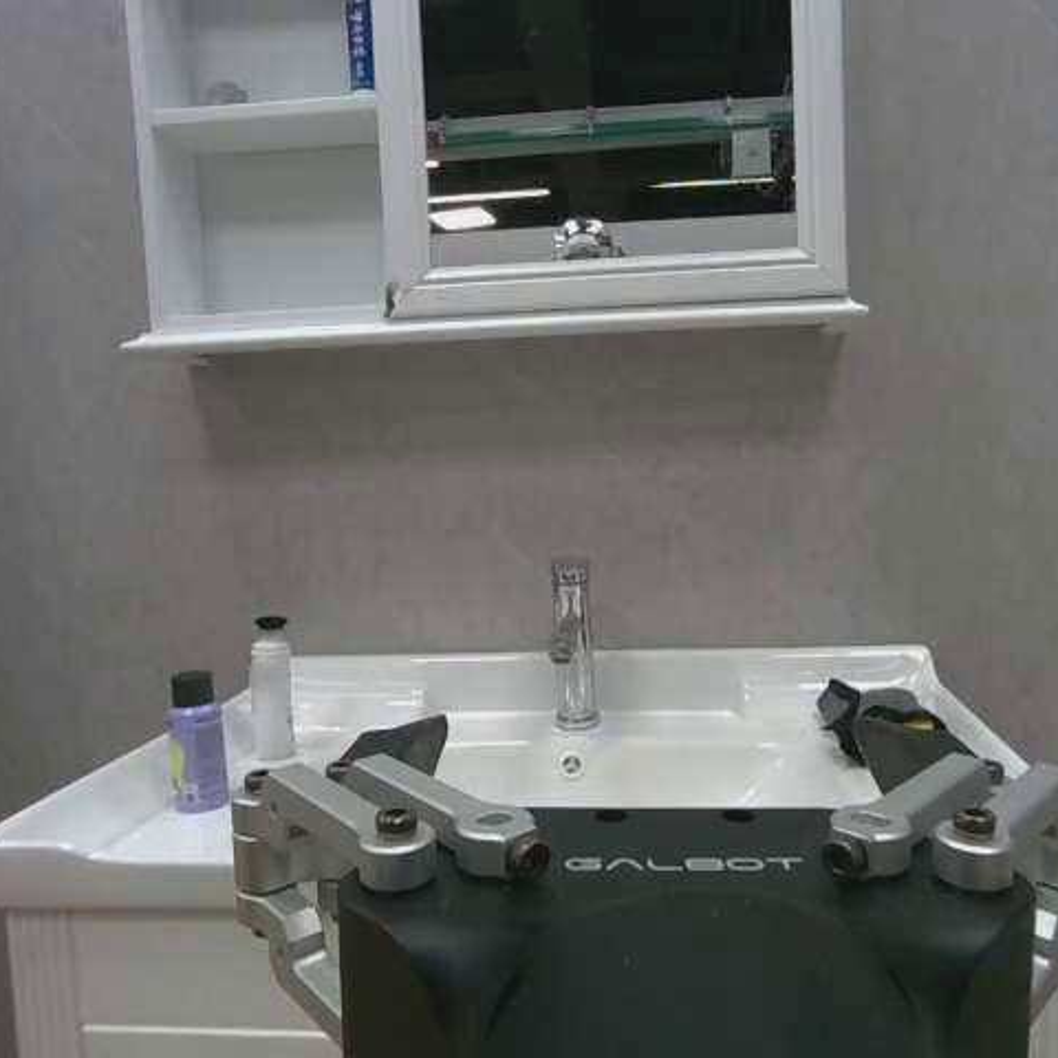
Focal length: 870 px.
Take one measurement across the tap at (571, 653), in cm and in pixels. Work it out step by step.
True size ≈ 19.1 cm
Opposite edges: (566, 561), (576, 728)
Apparent size = √((576 − 566)² + (728 − 561)²) = 167 px
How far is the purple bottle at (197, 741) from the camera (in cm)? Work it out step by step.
True size ≈ 12.4 cm
Opposite edges: (192, 671), (202, 811)
Apparent size = √((202 − 192)² + (811 − 671)²) = 140 px
Depth = focal length × true size / apparent size = 870 × 12.4 / 140 = 77.1 cm
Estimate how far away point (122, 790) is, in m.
0.739
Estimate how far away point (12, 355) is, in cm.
106.5
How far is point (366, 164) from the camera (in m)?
1.004
